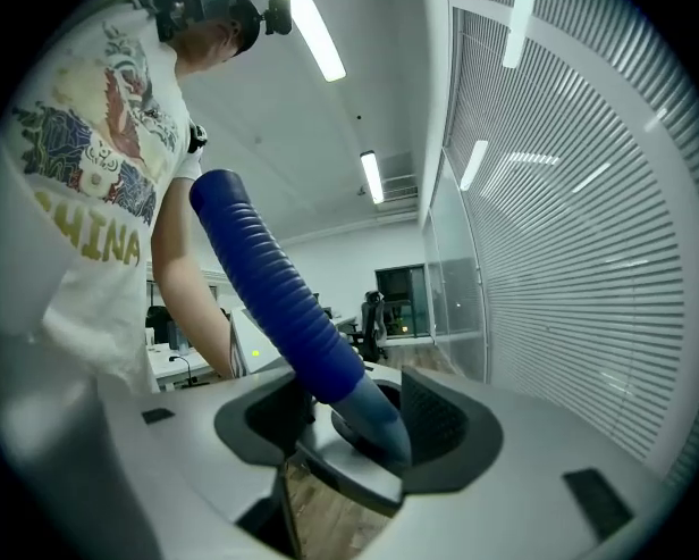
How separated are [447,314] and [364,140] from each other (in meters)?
3.058

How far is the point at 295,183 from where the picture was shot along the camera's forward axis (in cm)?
316.8

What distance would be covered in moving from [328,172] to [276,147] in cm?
107.4

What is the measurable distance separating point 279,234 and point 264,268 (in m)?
5.173

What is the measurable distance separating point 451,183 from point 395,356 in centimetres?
280.0

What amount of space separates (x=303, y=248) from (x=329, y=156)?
245.7 centimetres

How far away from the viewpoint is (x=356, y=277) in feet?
13.460

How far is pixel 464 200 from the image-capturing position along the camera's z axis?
114.0 cm

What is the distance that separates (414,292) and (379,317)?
138.6 cm

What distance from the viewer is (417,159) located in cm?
237.7

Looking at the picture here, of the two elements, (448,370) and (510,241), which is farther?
(448,370)

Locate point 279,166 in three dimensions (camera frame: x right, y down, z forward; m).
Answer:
(-1.265, -2.046, 2.658)

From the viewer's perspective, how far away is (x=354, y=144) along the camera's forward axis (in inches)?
94.98

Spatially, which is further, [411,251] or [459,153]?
[411,251]

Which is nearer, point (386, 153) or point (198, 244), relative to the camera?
point (386, 153)

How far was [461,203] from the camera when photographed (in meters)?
1.233

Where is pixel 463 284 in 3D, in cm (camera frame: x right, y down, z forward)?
(111.8, 4.2, 148.9)

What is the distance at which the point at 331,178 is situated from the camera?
3.182m

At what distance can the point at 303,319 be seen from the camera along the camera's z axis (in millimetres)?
76

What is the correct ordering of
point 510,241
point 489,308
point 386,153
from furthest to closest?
point 386,153 → point 489,308 → point 510,241

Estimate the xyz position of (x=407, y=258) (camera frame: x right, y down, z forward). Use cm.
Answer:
(134.6, -50.1, 380.3)

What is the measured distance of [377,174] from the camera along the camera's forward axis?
2231 mm

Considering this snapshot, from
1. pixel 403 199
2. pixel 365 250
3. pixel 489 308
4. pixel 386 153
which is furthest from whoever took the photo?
pixel 365 250
